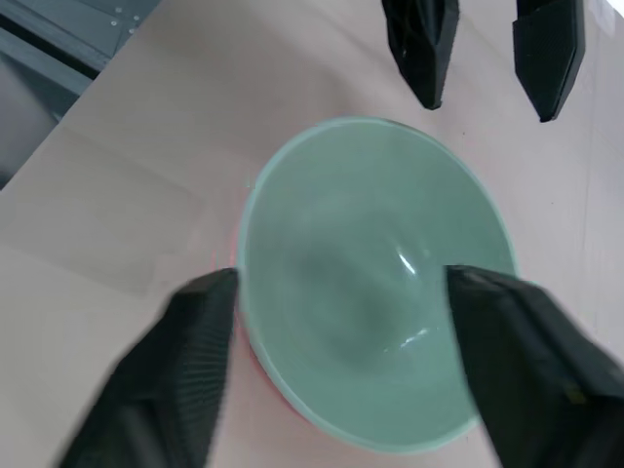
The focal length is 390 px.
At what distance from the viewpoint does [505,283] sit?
7.9cm

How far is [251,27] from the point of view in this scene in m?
0.242

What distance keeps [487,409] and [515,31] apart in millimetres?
160

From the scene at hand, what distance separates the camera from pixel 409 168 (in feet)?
0.607

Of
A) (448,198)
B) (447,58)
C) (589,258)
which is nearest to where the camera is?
(447,58)

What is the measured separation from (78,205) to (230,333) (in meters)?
0.121

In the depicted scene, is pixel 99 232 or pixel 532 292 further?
pixel 99 232

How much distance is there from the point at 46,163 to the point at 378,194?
0.503 ft

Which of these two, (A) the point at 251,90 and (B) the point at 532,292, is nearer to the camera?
(B) the point at 532,292

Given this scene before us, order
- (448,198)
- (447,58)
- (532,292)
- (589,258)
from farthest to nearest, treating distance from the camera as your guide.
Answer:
1. (589,258)
2. (448,198)
3. (447,58)
4. (532,292)

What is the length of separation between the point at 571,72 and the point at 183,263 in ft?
0.607

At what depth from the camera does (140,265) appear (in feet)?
0.589

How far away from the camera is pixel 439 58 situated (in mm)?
135

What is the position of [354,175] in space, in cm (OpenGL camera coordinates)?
(2.3, 2.8, -18.6)

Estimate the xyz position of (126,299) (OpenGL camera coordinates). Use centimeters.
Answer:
(-8.0, -2.9, -17.2)

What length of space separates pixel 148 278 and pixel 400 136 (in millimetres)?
132

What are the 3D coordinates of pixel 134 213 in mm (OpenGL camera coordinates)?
(-82, 10, -185)

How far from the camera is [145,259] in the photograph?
0.181 metres

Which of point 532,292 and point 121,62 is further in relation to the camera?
point 121,62

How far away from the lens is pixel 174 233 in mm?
190

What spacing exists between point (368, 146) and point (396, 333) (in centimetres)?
9.5

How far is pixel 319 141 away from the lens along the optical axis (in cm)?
16.3

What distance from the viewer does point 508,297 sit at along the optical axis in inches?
2.85
